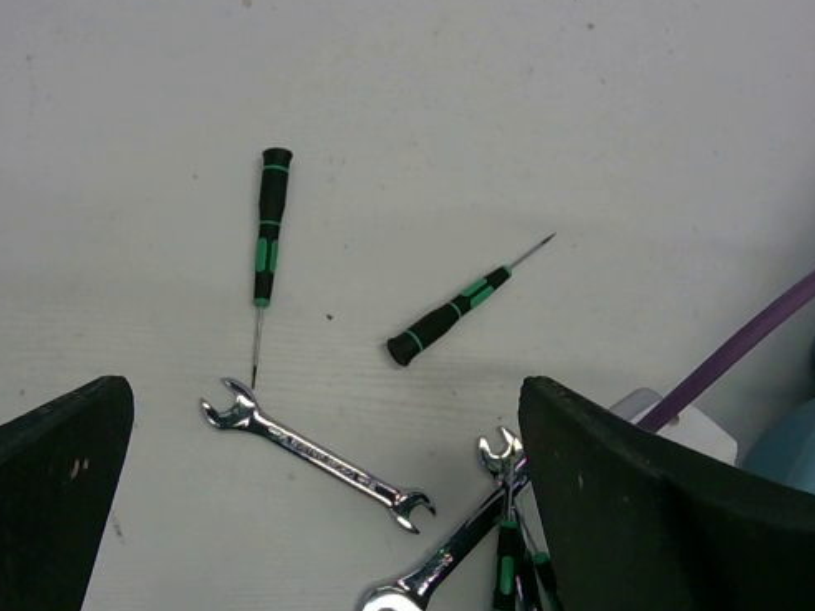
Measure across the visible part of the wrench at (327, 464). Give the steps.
True size ~ 11.9 cm
Edge pixels: (232, 407), (409, 514)
Apparent size = sqrt((409 - 232)**2 + (514 - 407)**2) = 207 px
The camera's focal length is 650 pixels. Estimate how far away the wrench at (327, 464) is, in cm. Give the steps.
Depth = focal length * true size / apparent size = 650 * 11.9 / 207 = 37.4 cm
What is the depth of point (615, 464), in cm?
9.7
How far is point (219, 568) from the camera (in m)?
0.35
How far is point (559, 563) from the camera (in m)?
0.12
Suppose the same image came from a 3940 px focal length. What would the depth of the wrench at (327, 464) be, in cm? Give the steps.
Depth = focal length * true size / apparent size = 3940 * 11.9 / 207 = 226.5 cm
